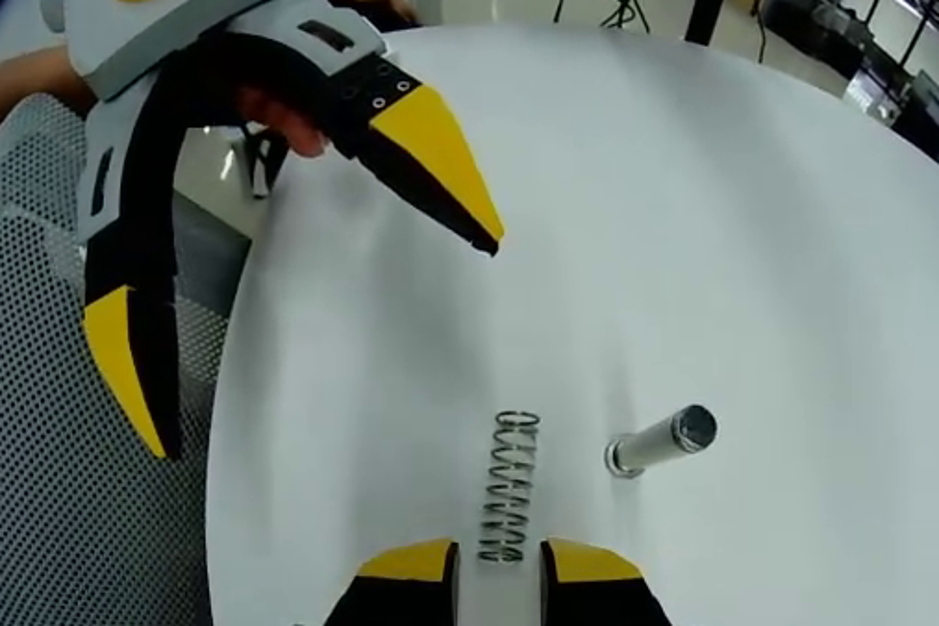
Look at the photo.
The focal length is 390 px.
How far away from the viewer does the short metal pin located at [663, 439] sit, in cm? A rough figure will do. approx. 9 cm
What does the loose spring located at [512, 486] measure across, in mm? approx. 16 mm
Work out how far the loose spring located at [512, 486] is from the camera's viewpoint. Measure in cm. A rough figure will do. approx. 13 cm
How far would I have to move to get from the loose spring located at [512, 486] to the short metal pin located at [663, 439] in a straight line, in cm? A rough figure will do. approx. 6 cm
